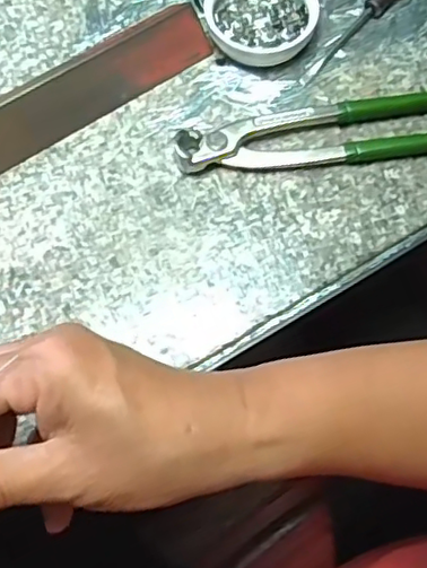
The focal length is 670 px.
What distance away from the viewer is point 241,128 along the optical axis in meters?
0.41

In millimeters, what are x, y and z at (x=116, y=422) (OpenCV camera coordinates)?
(-35, 50, 251)

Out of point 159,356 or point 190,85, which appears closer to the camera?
point 159,356

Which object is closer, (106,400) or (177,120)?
(106,400)

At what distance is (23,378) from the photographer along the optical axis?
251mm

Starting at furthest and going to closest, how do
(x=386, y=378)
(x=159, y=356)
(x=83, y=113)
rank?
(x=83, y=113), (x=159, y=356), (x=386, y=378)

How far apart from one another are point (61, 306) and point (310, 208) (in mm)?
156

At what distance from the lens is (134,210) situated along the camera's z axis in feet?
1.33

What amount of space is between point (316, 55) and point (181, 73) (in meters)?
0.09

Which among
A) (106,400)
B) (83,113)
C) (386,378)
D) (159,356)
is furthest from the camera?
(83,113)

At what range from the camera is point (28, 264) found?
39.5cm

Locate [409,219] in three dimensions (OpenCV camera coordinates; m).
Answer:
(0.118, -0.039, 0.398)

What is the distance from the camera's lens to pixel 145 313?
15.06 inches

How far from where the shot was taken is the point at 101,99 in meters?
0.42

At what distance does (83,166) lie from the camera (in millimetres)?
415

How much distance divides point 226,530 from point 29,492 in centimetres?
56.0

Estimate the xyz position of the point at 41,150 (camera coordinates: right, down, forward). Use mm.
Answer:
(-108, -84, 421)

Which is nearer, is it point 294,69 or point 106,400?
point 106,400

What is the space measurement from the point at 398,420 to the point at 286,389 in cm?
5.0

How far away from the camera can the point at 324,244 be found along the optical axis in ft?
1.29

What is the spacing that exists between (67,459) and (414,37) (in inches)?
14.02

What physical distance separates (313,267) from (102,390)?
176 millimetres

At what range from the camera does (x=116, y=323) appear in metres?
0.38
